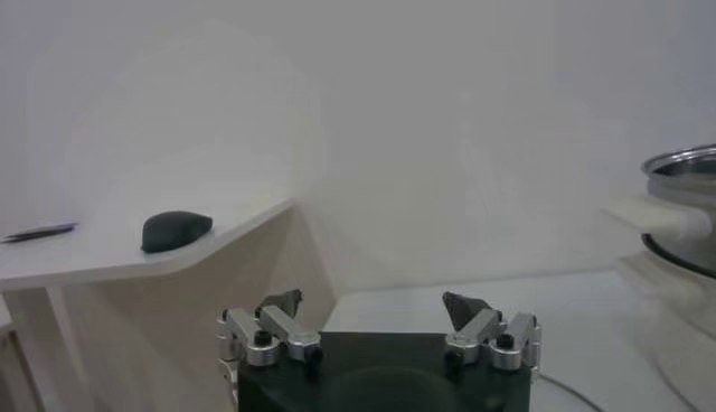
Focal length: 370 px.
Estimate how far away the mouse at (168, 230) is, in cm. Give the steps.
Real size: about 8.6 cm
Endpoints: (142, 236), (211, 222)
Size in the image = sqrt((211 - 142)^2 + (236 - 222)^2) = 70 px
Depth = focal length * real size / size in the image = 370 * 8.6 / 70 = 45.5 cm
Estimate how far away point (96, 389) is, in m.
0.926
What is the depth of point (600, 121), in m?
0.576
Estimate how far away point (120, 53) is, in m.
0.701
